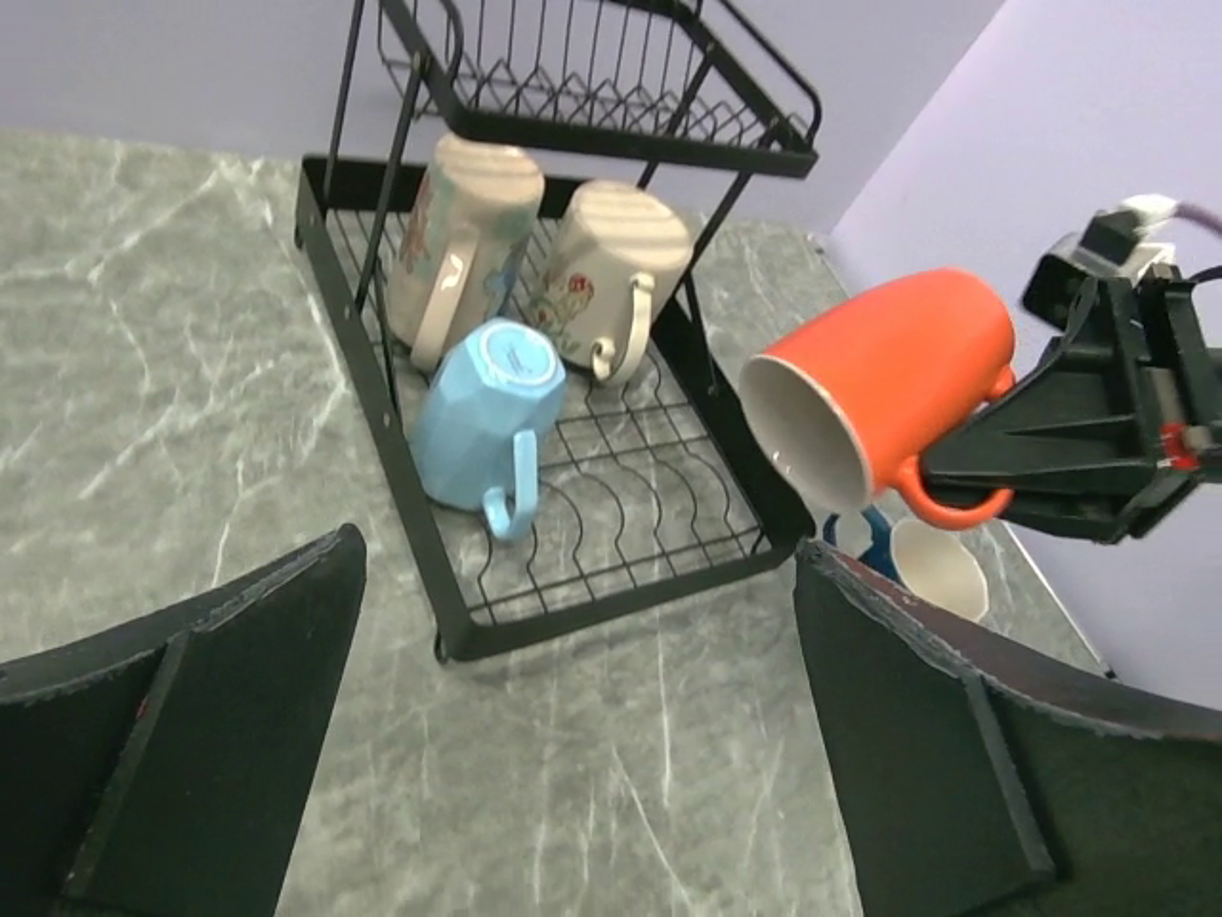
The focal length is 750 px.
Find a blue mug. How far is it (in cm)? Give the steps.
Position in the image: (493, 400)
Edges: (421, 409), (542, 438)
Size in pixels = sqrt((542 - 421)^2 + (438 - 409)^2) = 124 px
True size ≈ 7.8 cm
Distance from the camera = focal length * true size / size in pixels = 750 * 7.8 / 124 = 47.2 cm
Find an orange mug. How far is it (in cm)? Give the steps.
Position in the image: (854, 392)
Edges: (739, 393), (983, 401)
Size in pixels = sqrt((983 - 739)^2 + (401 - 393)^2) = 244 px
True size ≈ 10.2 cm
Distance from the camera = focal length * true size / size in pixels = 750 * 10.2 / 244 = 31.4 cm
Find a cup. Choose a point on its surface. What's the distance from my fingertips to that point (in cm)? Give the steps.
Where the fingertips would meet: pixel (578, 552), depth ≈ 14.9 cm
Cup: pixel (482, 190), depth ≈ 47.0 cm
Forward = object depth - fingertip depth = 47.0 - 14.9 = 32.1 cm
Right of the fingertips ≈ -7.4 cm
Down from the fingertips ≈ -19.0 cm
Straight-line distance = sqrt(forward^2 + right^2 + down^2) = sqrt(32.1^2 + (-7.4)^2 + (-19.0)^2) = 38.0 cm
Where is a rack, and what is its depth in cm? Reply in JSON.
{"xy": [663, 507], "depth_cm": 59.9}
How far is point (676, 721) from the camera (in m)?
0.495
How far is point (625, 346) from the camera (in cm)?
58.3
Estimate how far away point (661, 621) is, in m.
0.536
